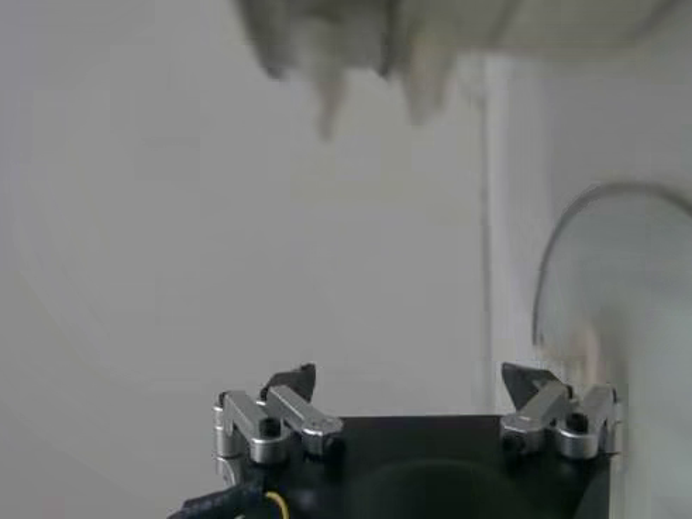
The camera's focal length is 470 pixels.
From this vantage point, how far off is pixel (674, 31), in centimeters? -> It's roughly 22.5 cm from the lens.
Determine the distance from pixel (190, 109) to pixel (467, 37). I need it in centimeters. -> Somewhere around 42.5 cm.
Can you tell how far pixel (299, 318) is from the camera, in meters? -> Estimated at 0.607 m.
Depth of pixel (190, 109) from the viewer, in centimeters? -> Looks like 57.1 cm.
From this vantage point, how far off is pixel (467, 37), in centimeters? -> Roughly 23.0 cm from the viewpoint.
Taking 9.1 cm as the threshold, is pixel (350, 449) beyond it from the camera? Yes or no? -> yes
